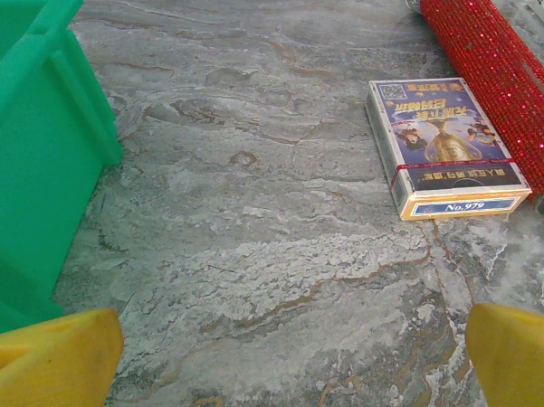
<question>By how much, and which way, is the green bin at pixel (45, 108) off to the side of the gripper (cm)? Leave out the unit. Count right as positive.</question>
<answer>-9.6</answer>
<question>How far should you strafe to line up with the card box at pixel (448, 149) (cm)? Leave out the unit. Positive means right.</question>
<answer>+8.0</answer>
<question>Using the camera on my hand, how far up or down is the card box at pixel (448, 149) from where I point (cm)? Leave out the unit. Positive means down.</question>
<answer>-1.4</answer>
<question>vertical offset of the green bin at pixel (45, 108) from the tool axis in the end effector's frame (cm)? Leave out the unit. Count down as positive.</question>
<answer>-4.2</answer>
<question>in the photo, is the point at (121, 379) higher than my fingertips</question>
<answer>no</answer>
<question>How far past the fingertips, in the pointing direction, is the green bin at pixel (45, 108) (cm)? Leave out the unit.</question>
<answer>6.8</answer>
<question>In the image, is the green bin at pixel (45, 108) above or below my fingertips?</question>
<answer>above</answer>
